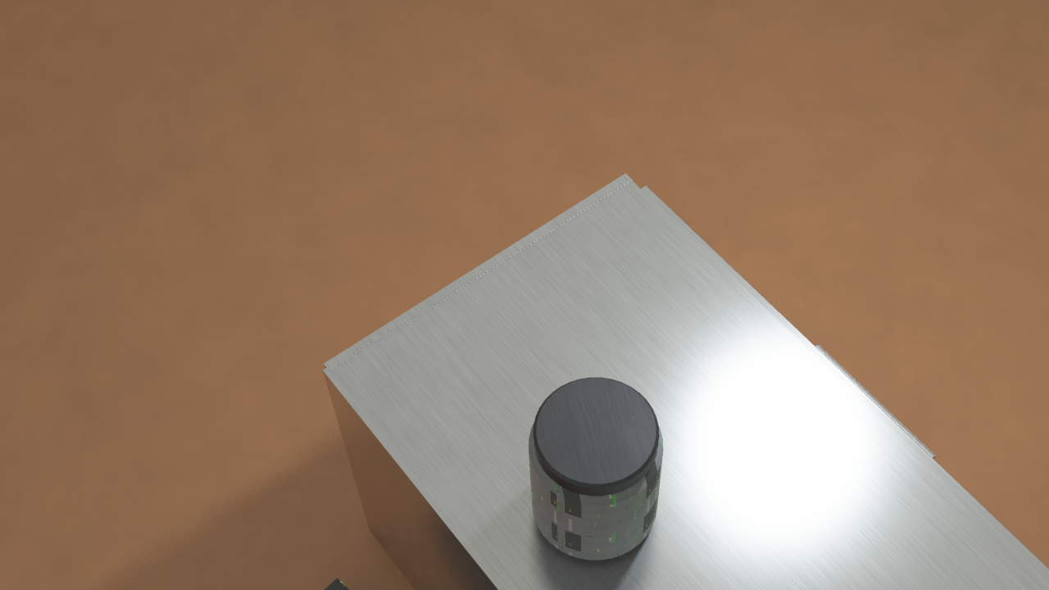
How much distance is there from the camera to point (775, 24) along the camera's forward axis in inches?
64.11

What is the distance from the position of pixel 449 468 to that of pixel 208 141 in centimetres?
69.0

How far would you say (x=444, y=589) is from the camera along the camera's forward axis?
1128mm

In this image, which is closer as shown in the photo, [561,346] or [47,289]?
[561,346]

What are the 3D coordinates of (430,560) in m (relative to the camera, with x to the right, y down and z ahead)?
(-0.074, 0.209, 1.110)

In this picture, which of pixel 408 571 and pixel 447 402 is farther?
pixel 408 571

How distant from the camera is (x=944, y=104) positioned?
1553mm

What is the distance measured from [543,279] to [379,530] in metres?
0.298

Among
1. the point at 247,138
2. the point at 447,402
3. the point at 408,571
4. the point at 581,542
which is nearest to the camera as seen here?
the point at 581,542

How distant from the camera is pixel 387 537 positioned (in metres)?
1.226

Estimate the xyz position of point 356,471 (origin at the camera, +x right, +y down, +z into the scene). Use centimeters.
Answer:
(-14.0, 14.7, 117.7)

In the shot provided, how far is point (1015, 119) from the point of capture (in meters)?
1.537

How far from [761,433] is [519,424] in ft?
0.573

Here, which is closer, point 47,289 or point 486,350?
point 486,350

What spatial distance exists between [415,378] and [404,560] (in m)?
0.238

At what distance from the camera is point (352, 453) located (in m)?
1.143

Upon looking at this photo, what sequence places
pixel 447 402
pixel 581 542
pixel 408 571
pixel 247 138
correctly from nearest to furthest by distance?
pixel 581 542
pixel 447 402
pixel 408 571
pixel 247 138

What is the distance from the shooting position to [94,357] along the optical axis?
1403 millimetres

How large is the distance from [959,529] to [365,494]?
0.490 meters

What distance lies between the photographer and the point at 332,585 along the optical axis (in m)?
1.230

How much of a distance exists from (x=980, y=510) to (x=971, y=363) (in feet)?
1.332

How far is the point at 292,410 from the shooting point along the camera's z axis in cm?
136.2

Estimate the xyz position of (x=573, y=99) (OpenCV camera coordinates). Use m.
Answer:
(0.054, -0.218, 1.574)
